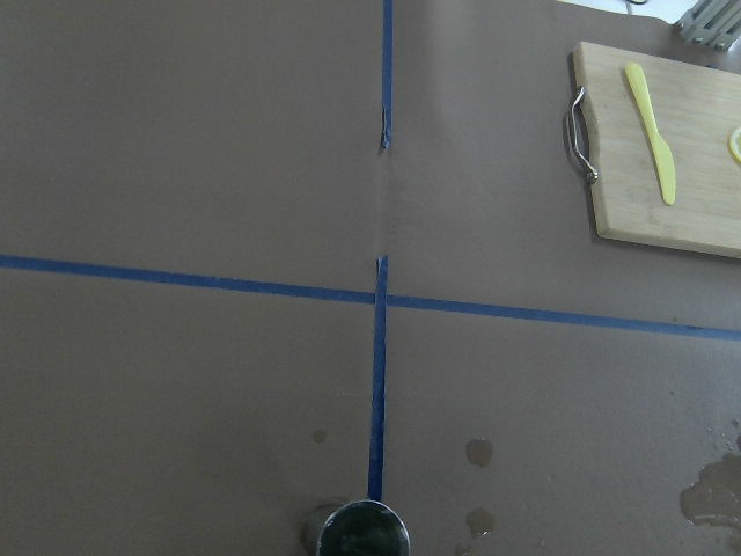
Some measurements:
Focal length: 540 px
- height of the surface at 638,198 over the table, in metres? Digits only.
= 0.016
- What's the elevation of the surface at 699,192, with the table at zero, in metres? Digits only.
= 0.016
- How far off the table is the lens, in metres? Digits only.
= 0.412
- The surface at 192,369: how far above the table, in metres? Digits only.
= 0.000
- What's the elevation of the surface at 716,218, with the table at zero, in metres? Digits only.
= 0.016
